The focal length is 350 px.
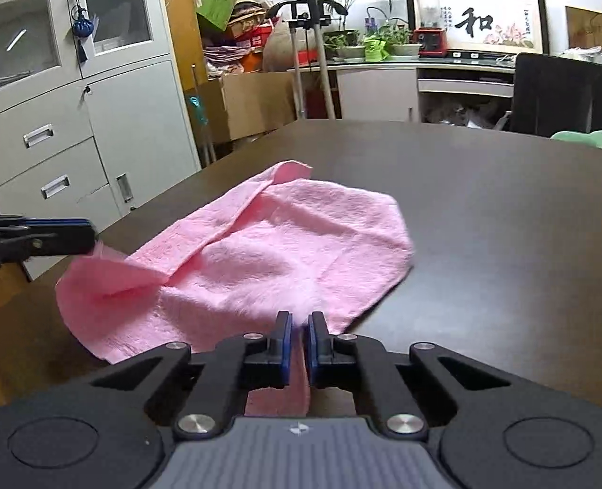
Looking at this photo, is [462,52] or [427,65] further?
[462,52]

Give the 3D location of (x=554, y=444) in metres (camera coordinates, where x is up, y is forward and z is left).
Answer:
(-0.038, 0.046, -0.048)

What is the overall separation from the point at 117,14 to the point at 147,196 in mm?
761

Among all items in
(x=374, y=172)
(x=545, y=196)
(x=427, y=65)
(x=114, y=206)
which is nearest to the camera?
(x=545, y=196)

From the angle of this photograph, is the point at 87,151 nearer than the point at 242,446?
No

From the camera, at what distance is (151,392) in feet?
0.22

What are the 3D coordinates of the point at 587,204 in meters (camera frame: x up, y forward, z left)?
(0.050, 0.340, -0.368)

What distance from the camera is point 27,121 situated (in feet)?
2.68

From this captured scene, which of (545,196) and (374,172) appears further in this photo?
(374,172)

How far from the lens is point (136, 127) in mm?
1188

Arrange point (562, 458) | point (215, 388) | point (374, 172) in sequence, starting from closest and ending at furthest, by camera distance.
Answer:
point (562, 458)
point (215, 388)
point (374, 172)

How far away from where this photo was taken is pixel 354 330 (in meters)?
0.25

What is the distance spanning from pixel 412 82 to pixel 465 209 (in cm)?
140.7

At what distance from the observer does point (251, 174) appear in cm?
56.3

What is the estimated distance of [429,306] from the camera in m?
0.26

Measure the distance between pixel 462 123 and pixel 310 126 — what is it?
1161 mm

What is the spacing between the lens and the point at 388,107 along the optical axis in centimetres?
164.5

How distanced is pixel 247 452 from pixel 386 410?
0.03 meters

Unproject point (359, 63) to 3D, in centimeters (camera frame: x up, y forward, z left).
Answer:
(91.8, 160.9, -29.5)

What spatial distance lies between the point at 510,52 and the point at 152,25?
1885 millimetres

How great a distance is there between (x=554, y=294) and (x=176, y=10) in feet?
6.98

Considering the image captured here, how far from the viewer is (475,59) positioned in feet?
5.22

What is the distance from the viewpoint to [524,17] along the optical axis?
142.2cm
